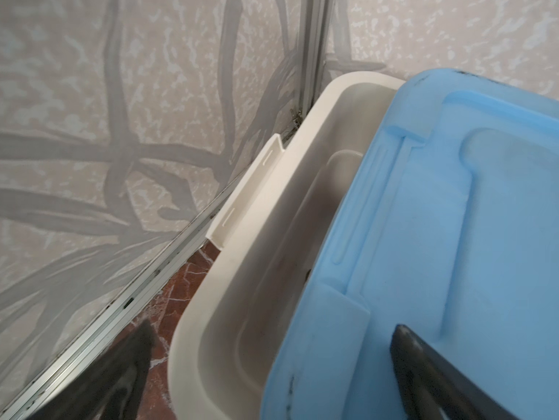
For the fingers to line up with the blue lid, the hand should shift ninety-nine millimetres to the right.
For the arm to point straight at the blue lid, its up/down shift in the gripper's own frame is sixteen millimetres up.
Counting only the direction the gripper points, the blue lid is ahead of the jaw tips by thirty-four millimetres.
